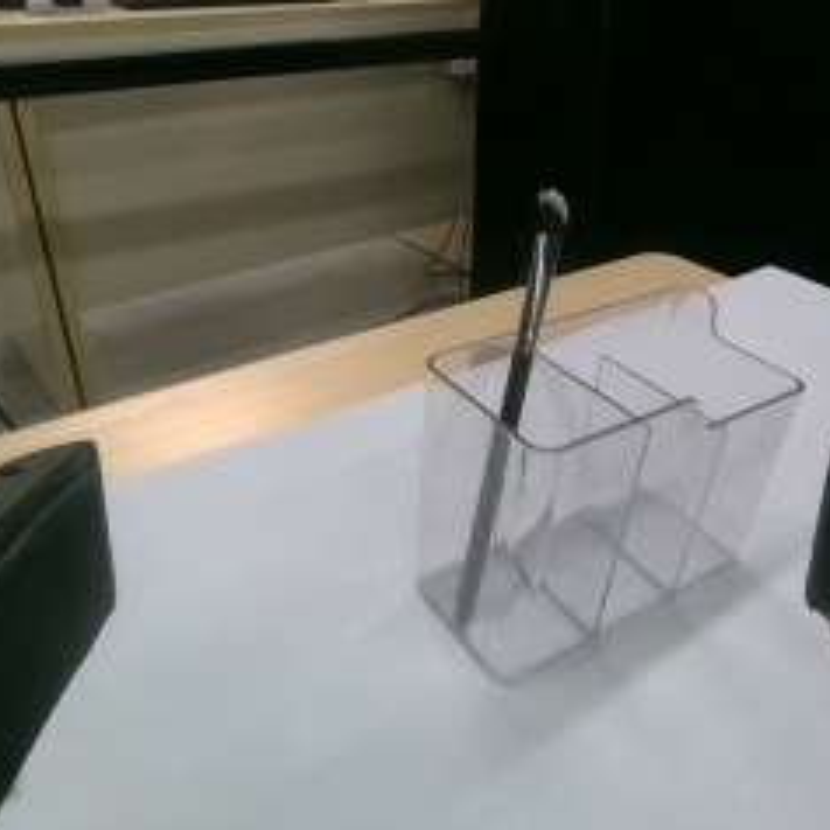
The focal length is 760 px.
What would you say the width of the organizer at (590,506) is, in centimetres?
14.5 centimetres.
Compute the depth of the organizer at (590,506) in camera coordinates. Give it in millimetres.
227 millimetres.
